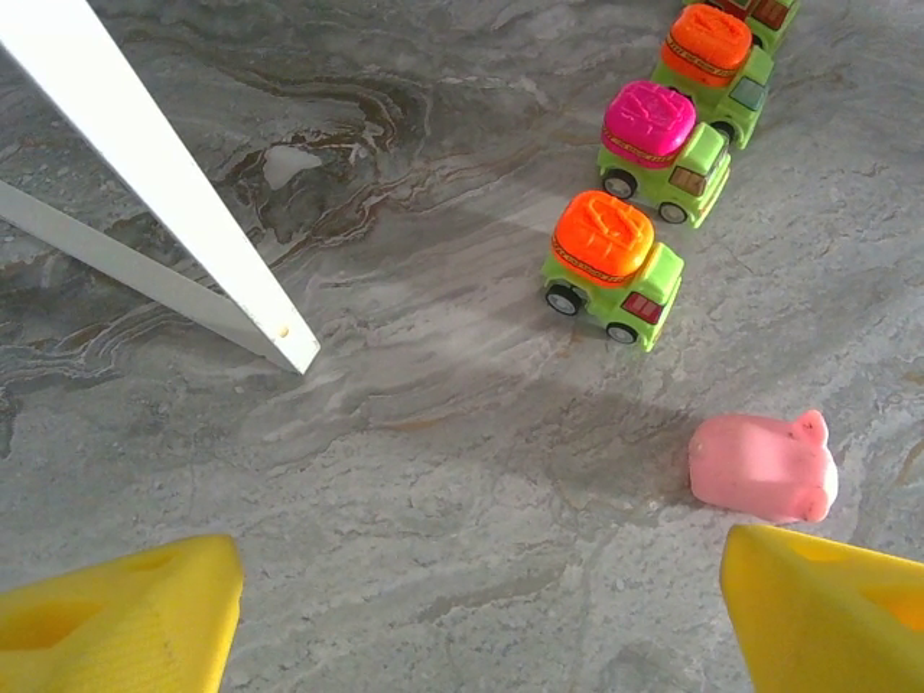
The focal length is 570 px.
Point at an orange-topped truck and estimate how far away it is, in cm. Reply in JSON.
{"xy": [608, 270], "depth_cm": 17.5}
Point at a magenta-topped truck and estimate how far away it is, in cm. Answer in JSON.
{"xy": [661, 158], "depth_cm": 19.6}
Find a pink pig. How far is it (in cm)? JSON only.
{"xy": [765, 468], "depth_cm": 16.4}
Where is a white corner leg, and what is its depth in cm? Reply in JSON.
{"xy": [59, 42], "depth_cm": 6.8}
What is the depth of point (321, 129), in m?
0.223
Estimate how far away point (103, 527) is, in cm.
17.1
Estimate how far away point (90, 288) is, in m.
0.196
